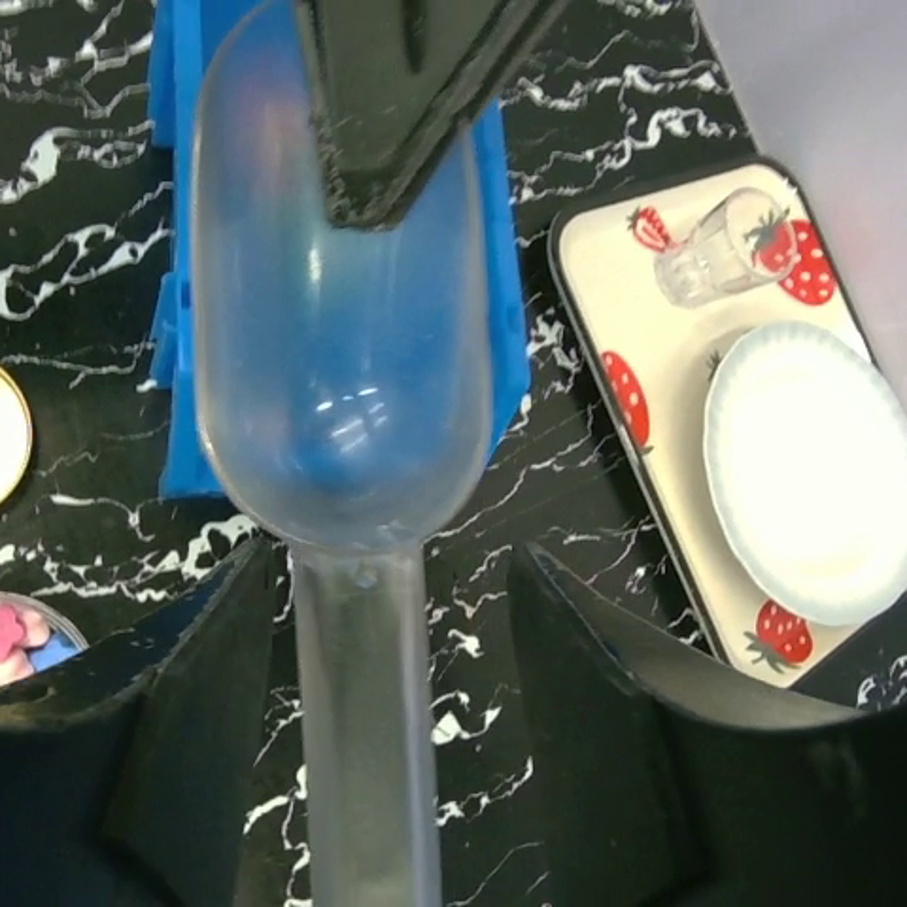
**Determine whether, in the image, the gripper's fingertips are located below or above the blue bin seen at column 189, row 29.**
below

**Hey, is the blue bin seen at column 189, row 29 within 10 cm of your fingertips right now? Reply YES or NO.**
NO

